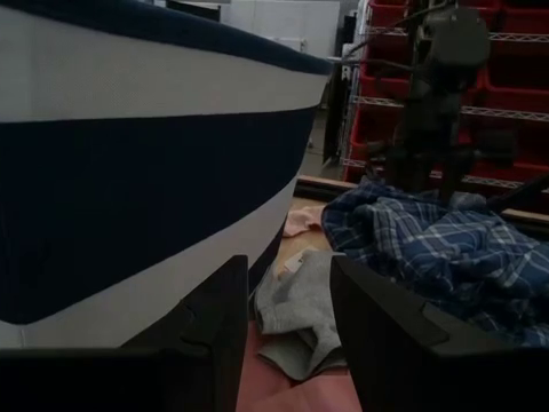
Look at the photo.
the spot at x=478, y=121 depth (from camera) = 82.5 inches
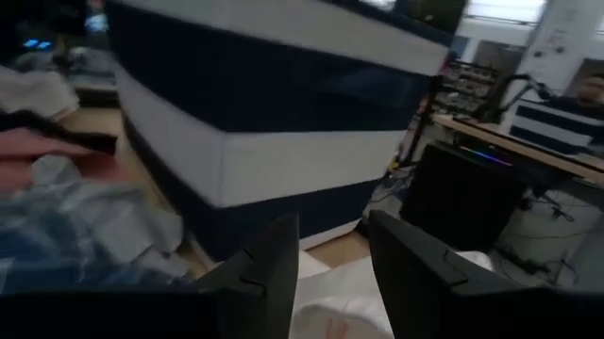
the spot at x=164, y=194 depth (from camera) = 13.6 inches
